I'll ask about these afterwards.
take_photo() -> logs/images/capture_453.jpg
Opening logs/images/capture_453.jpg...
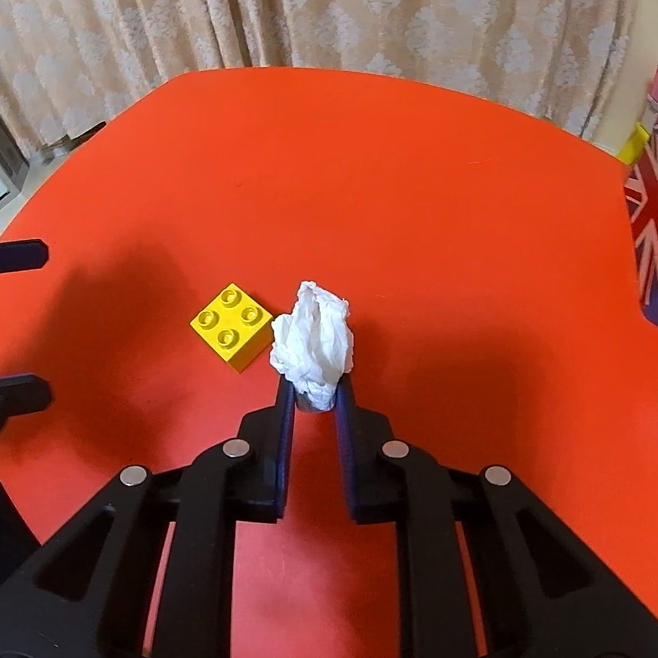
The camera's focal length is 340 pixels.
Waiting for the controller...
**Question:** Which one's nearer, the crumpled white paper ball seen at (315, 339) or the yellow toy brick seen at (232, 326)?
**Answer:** Between the yellow toy brick seen at (232, 326) and the crumpled white paper ball seen at (315, 339), the nearer to the camera turns out to be the crumpled white paper ball.

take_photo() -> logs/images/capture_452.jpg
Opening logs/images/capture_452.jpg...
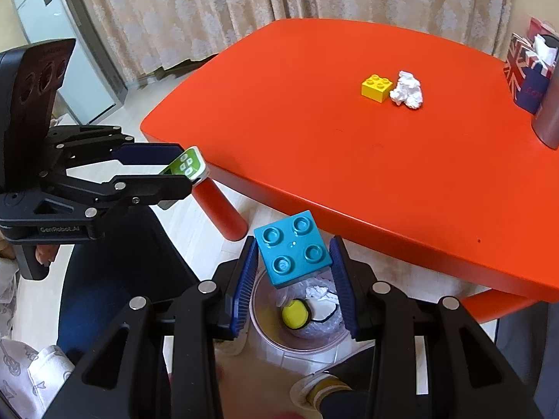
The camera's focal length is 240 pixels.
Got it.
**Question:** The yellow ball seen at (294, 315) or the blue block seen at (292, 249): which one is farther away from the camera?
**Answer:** Depth comparison of the yellow ball seen at (294, 315) and the blue block seen at (292, 249): the farther is the yellow ball.

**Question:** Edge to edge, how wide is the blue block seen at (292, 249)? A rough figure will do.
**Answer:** The span of the blue block seen at (292, 249) from edge to edge is 3 cm.

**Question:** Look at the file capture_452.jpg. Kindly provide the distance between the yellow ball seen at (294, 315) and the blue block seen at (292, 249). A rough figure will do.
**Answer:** The yellow ball seen at (294, 315) and the blue block seen at (292, 249) are 48 cm apart.

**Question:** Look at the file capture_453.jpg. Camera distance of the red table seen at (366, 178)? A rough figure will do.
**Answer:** The red table seen at (366, 178) is at a depth of 23 cm.

